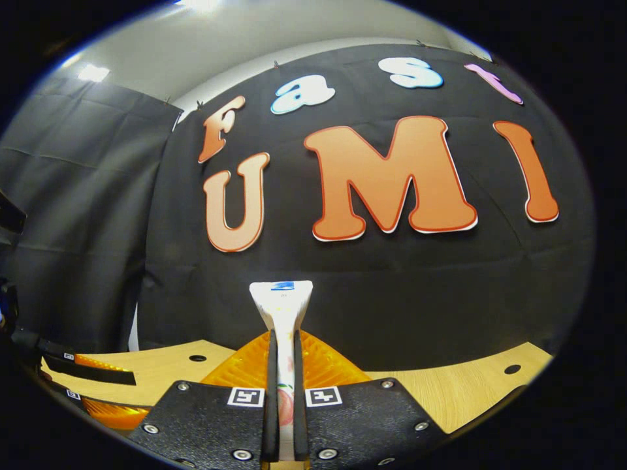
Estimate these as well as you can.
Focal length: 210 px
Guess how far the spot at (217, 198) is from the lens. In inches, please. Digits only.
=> 24.1
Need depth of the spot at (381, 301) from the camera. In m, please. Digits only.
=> 0.393
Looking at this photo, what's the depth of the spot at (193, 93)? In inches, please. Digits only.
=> 34.4
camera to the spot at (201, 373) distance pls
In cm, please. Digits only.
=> 35.1
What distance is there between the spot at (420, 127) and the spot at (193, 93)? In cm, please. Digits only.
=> 134.3
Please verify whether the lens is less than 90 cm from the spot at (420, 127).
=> yes
